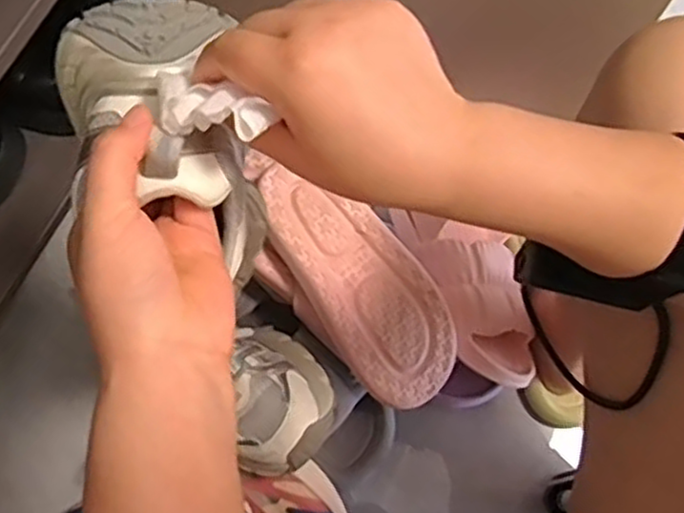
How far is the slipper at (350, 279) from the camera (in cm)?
70.5
